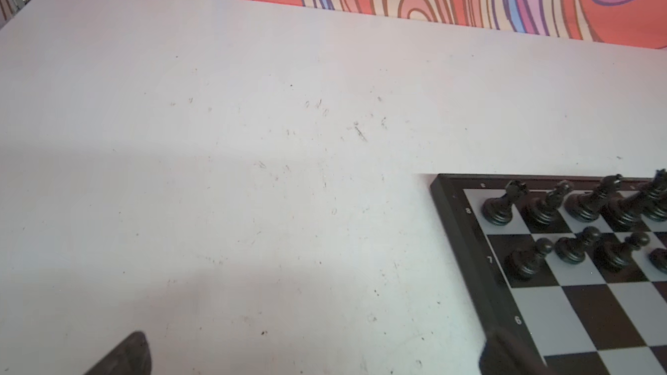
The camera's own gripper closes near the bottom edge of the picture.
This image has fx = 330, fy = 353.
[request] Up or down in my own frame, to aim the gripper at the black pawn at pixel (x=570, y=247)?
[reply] You'd move down.
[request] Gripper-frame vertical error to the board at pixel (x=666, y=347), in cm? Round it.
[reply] The gripper should go 7 cm down.
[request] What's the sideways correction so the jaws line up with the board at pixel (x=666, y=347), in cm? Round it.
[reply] Just about 19 cm right.
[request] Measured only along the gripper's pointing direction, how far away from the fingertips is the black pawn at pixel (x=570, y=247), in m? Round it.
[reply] 0.09 m forward.
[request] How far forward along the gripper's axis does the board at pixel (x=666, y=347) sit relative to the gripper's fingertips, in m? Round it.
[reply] Roughly 0.05 m ahead of the tips.
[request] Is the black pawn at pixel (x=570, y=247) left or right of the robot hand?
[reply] Right.
